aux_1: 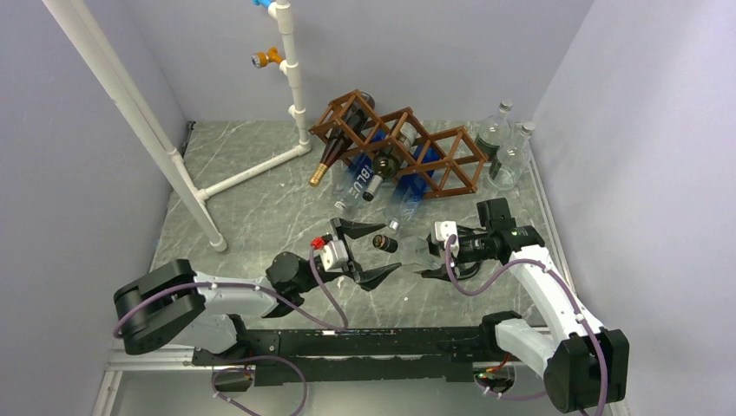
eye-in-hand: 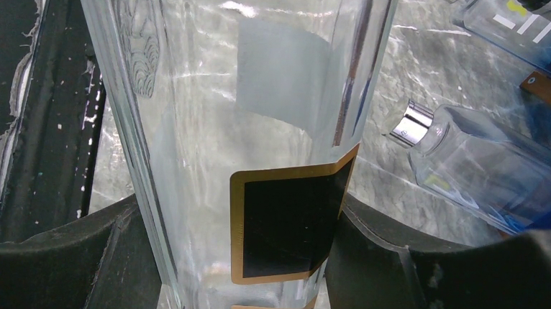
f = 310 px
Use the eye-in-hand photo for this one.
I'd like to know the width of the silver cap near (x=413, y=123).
Approximately 29 mm.
